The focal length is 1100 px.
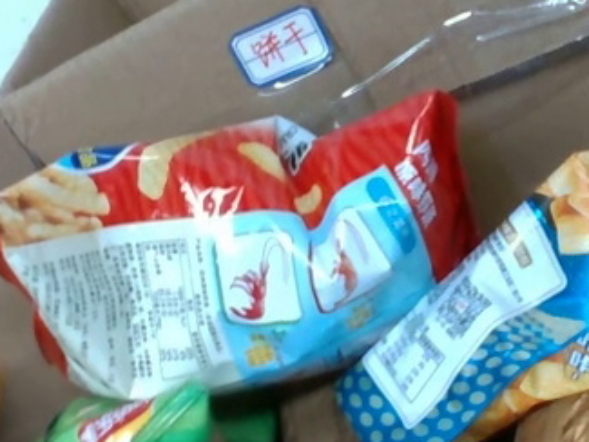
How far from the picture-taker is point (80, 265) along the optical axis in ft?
1.36

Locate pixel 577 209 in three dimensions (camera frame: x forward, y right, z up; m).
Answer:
(0.387, 0.100, 0.004)

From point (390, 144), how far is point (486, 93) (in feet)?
0.18

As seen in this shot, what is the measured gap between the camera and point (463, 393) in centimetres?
37.9

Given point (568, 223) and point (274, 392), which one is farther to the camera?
point (274, 392)

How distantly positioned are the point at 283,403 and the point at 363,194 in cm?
14.6

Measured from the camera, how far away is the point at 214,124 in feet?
1.49

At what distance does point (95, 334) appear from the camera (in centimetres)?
41.8

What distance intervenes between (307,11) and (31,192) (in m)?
0.12

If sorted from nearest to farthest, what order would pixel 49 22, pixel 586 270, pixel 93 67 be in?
pixel 586 270 < pixel 93 67 < pixel 49 22

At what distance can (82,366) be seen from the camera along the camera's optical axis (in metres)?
0.43

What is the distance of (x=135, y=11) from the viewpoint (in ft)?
2.05

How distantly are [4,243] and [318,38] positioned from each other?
13.9cm

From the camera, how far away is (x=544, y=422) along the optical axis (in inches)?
15.17

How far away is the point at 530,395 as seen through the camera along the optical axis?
14.83 inches

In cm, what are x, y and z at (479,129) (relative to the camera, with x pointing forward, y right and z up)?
(44.0, 7.4, 3.7)

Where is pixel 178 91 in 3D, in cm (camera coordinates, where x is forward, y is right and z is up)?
(44.6, -4.6, 5.2)

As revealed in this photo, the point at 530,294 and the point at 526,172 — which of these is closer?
the point at 530,294

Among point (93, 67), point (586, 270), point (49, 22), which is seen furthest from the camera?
point (49, 22)

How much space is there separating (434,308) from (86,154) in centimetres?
14.2

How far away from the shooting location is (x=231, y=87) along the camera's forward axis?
0.44 metres

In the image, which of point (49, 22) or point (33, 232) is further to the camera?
point (49, 22)

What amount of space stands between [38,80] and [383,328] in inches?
6.94
